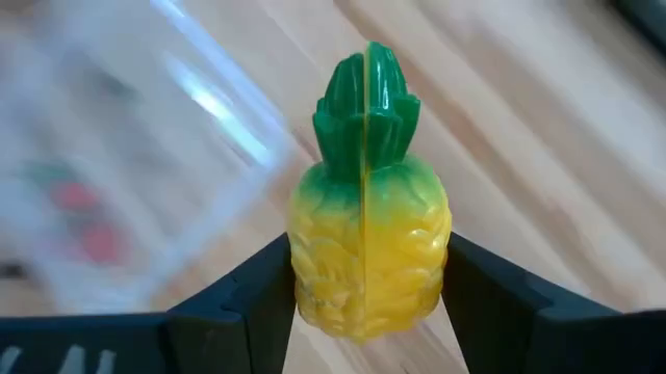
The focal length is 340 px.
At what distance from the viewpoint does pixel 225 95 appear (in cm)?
27.2

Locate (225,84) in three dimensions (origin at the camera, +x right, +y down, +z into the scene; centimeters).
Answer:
(-9.0, -8.5, 27.3)

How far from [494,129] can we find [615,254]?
0.406 feet

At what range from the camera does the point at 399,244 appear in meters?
0.08

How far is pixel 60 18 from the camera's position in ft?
0.96

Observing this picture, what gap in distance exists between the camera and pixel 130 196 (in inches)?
10.84

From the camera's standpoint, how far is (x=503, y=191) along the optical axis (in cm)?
24.9

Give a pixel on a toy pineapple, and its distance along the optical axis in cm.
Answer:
(366,208), 7.7 cm

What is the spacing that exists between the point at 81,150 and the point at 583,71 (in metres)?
0.41

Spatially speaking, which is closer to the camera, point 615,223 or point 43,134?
point 615,223

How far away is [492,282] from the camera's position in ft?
0.23

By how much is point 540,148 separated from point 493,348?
0.23 metres

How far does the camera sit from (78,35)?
0.29 m

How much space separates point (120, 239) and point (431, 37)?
29.8 centimetres

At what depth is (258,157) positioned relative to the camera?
0.27 metres

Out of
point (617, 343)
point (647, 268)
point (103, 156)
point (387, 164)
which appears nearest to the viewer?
point (617, 343)

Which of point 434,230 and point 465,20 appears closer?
point 434,230

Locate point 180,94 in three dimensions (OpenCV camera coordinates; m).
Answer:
(-0.128, -0.078, 0.276)
